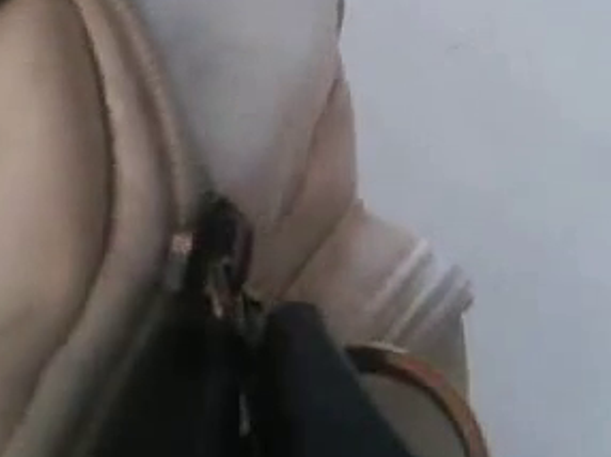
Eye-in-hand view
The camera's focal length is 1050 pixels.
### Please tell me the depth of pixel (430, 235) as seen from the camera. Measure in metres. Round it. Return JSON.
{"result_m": 0.32}

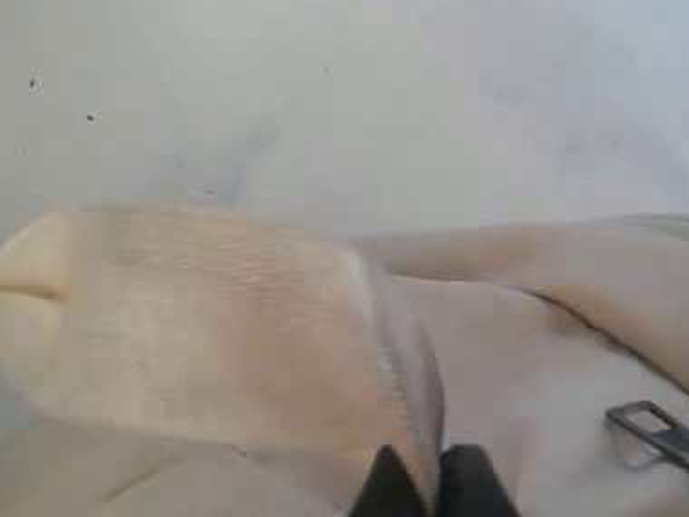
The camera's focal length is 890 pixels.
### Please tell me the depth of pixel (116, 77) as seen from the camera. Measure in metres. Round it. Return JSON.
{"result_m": 0.36}

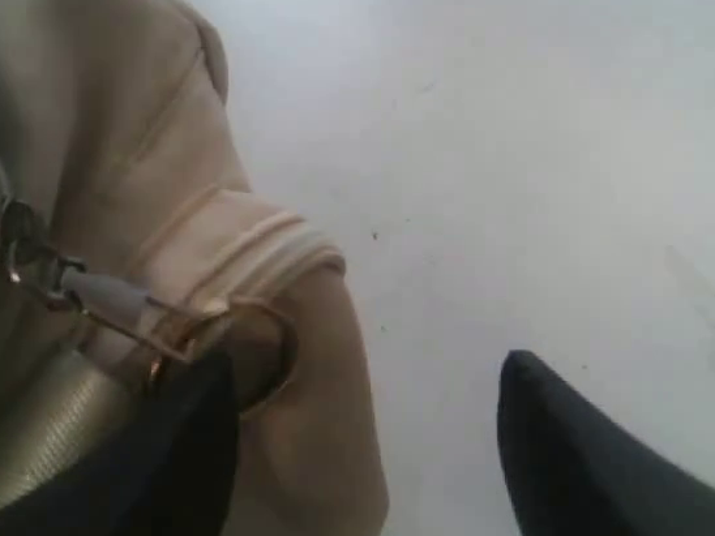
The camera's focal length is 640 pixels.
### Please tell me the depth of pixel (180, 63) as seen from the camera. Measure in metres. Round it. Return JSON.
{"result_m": 0.14}

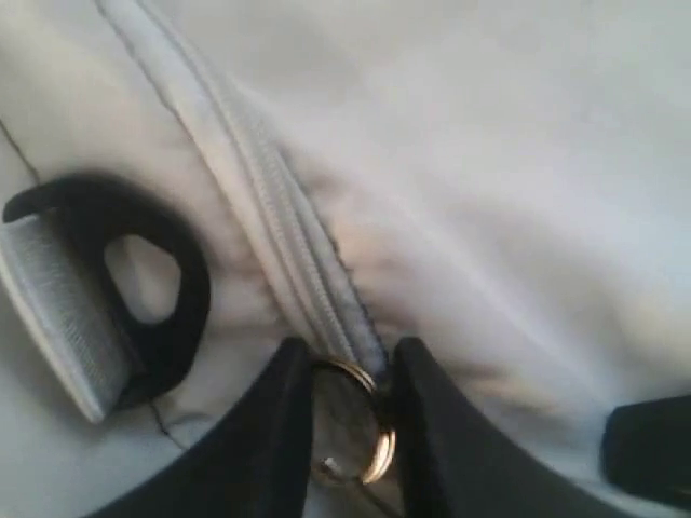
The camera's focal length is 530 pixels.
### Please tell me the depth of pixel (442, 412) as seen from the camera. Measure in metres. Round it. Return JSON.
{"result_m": 0.08}

